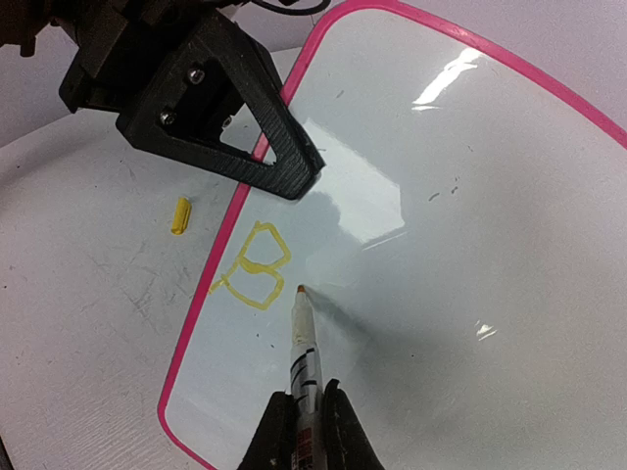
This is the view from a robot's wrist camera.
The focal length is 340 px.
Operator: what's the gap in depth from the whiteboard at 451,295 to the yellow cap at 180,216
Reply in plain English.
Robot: 21.8 cm.
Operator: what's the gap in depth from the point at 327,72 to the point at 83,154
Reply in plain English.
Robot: 25.6 cm.
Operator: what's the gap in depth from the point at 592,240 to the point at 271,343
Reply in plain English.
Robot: 5.3 cm.
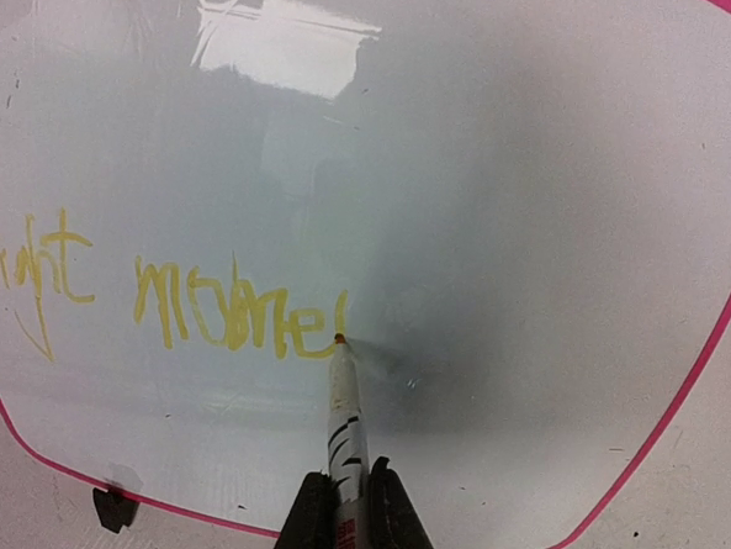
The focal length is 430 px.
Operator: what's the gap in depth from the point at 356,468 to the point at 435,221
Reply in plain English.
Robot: 3.6 cm.
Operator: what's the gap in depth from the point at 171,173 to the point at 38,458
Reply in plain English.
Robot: 8.1 cm.
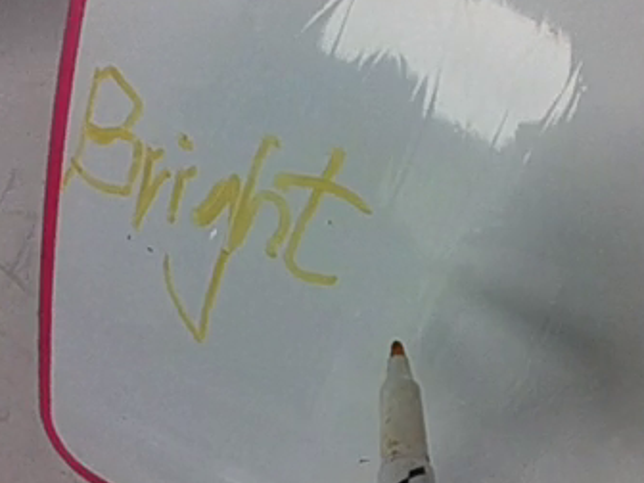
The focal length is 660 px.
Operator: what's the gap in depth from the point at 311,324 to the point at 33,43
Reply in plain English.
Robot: 25.2 cm.
